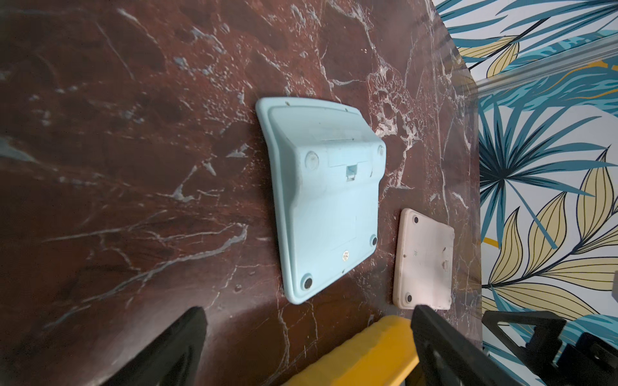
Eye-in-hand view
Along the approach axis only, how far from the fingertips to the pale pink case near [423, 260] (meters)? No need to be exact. About 0.16 m.
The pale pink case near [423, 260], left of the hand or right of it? Right.
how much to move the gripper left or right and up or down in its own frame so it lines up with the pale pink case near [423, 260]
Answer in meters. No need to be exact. Right by 0.16 m; down by 0.12 m.
